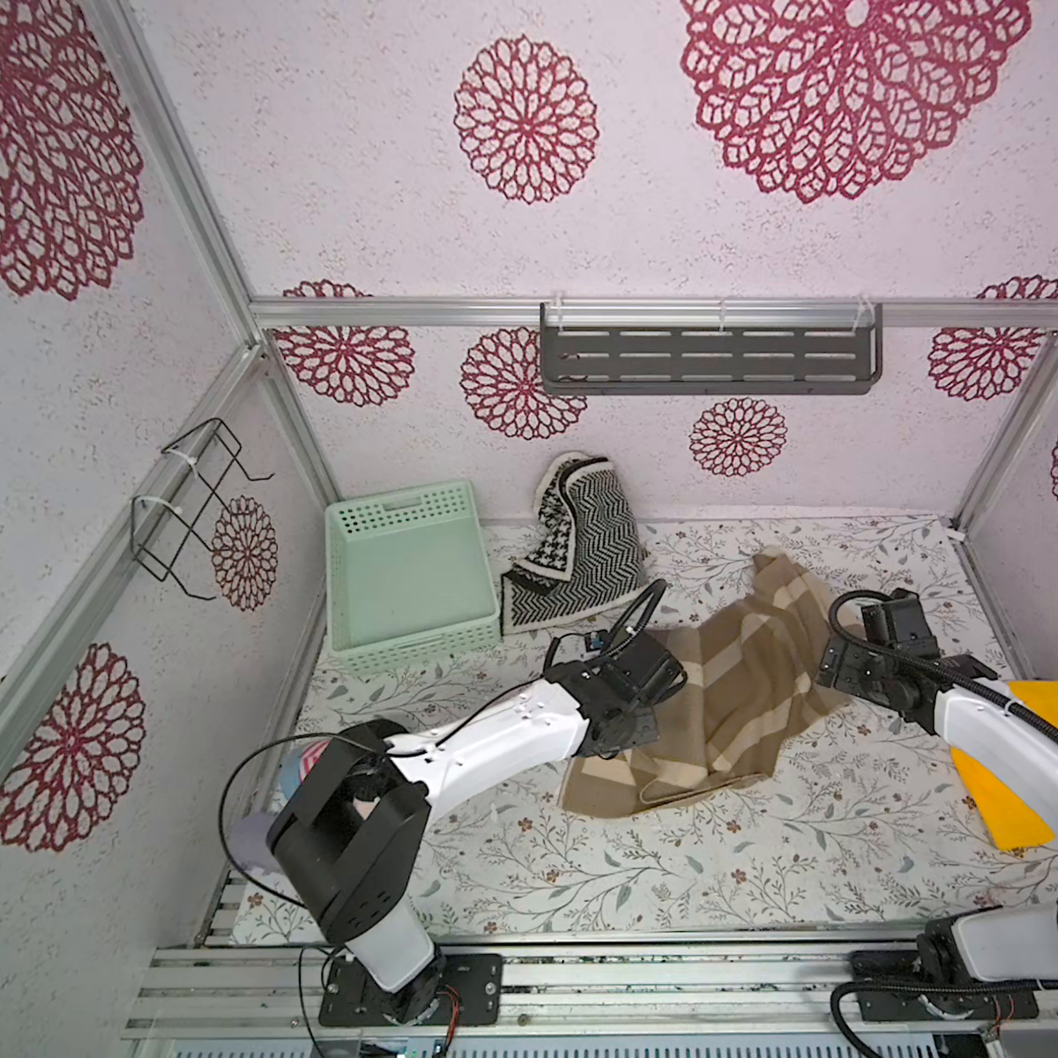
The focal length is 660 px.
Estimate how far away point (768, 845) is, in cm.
86.5
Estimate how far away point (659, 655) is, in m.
0.683
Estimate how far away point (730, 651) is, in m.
1.055
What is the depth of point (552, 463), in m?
1.137
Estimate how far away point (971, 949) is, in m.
0.637
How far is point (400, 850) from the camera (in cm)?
45.0
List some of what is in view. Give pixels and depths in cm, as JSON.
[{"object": "mint green plastic basket", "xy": [420, 545], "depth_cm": 123.1}]
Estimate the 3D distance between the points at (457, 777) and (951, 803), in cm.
72.1
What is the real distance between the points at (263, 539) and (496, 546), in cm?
37.8
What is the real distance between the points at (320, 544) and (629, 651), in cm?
67.4
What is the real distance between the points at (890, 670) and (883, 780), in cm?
28.5
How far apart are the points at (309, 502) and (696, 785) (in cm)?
84.2
